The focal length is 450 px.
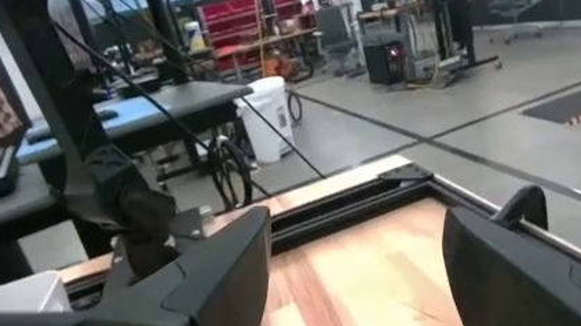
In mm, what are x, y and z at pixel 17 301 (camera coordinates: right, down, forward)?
(-295, 150, 501)

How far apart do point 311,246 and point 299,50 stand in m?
4.958

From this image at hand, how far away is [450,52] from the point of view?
4.639 metres

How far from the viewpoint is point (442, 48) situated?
4639 millimetres

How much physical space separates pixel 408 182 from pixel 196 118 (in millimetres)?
628

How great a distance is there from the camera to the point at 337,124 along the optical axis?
4072 mm

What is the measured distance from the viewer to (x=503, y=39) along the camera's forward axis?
5.405m

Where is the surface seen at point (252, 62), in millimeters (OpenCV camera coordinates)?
(-430, -1172, 5191)

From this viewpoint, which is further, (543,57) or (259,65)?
(259,65)

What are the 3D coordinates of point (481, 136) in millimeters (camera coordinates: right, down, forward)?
(1326, -182, 3006)

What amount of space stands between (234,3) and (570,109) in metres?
3.532

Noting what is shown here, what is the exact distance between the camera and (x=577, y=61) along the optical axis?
4007 millimetres

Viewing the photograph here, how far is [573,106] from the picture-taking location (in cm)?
304.9

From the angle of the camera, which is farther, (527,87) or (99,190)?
(527,87)

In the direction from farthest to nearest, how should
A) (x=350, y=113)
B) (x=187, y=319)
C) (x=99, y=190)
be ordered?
(x=350, y=113)
(x=99, y=190)
(x=187, y=319)

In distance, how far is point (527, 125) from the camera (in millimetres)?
2982

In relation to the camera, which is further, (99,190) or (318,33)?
(318,33)

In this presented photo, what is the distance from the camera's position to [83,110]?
479mm

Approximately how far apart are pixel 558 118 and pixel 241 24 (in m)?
3.428

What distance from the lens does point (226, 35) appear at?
5.017 meters

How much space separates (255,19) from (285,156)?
2.134 meters

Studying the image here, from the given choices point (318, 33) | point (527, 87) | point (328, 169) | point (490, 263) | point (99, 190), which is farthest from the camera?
point (318, 33)

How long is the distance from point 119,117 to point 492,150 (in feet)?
7.711
